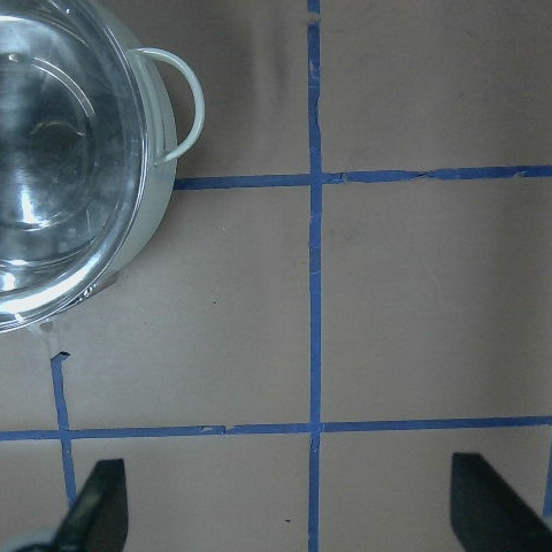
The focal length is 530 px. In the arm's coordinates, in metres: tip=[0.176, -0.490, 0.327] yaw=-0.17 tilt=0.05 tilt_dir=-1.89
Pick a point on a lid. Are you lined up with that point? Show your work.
Lid: at (10, 131)
Spot straight below the gripper: (261, 281)
Error right in the image ≈ -0.197 m
Error up in the image ≈ 0.134 m
Image right, in the arm's axes = (cos(yaw), sin(yaw)) = (cos(-0.17), sin(-0.17)) = (0.986, -0.169)
Image up, in the arm's axes = (-sin(yaw), cos(yaw)) = (0.169, 0.986)
Move = error right × image right + error up × image up = -0.197 × (0.986, -0.169) + 0.134 × (0.169, 0.986) = (-0.172, 0.165) m
Target = tip + move = (0.176, -0.490) + (-0.172, 0.165) = (0.004, -0.325) m
Length of the move = √((-0.172)² + 0.165²) = 0.238 m
Lined up (within 0.02 m)? 0.238 ≥ 0.02, so no
